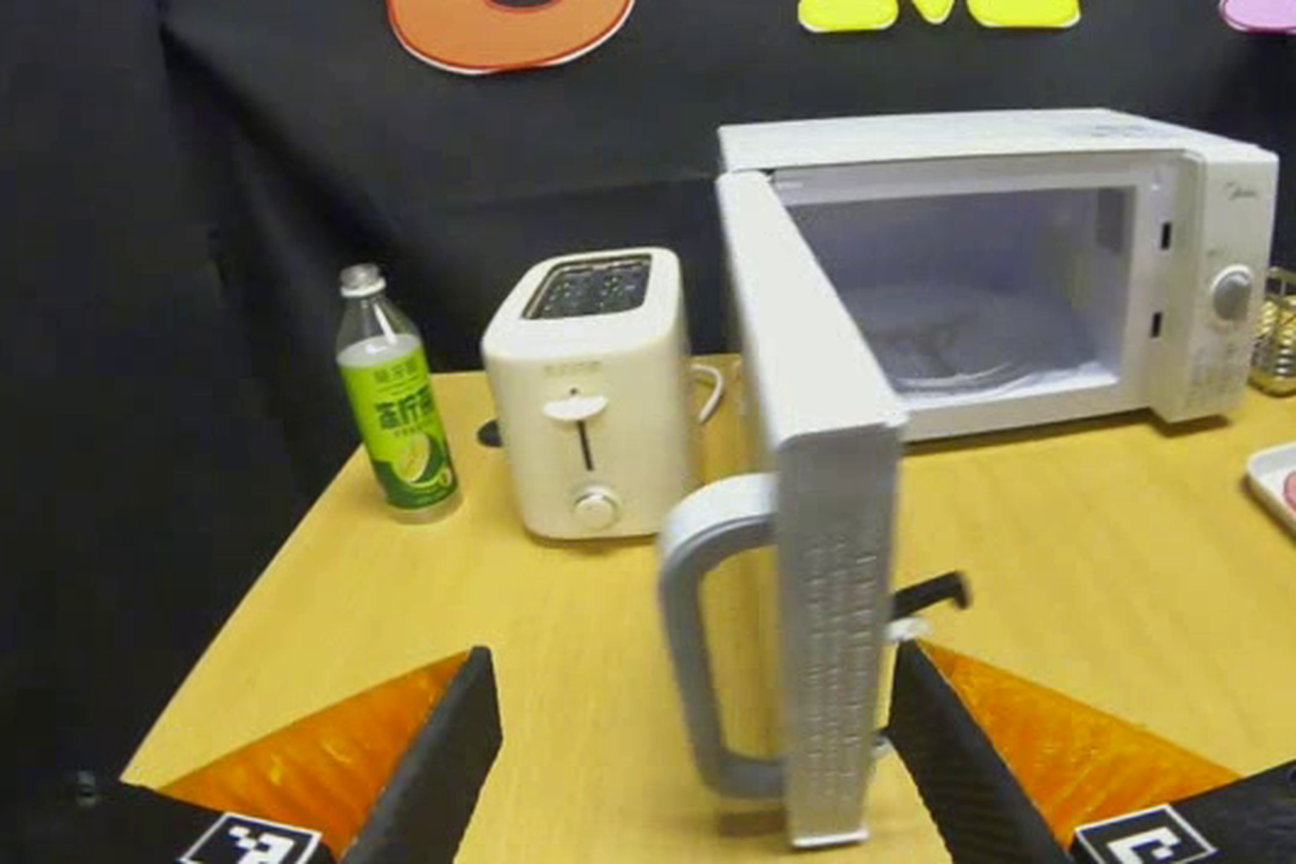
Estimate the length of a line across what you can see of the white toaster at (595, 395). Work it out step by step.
True span ~ 11.4 cm
Edge pixels: (494, 404), (686, 388)
Span in the image = sqrt((686 - 494)**2 + (404 - 388)**2) = 193 px
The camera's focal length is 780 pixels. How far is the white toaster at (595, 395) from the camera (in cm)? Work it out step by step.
Depth = focal length * true span / span in the image = 780 * 11.4 / 193 = 46.1 cm
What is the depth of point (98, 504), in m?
0.581
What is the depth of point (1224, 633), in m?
0.325
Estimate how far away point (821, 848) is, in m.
0.251
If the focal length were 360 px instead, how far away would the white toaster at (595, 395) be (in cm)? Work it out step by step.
Depth = focal length * true span / span in the image = 360 * 11.4 / 193 = 21.3 cm
